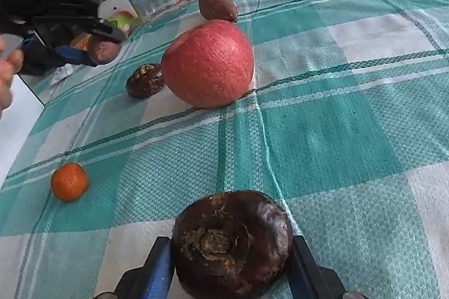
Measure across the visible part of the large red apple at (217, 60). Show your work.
Real size: about 6.4 cm
Endpoints: (173, 94), (247, 39)
Apparent size = sqrt((247 - 173)^2 + (94 - 39)^2) = 92 px
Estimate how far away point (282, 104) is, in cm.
18.6
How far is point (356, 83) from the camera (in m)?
0.174
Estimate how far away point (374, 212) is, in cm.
11.8
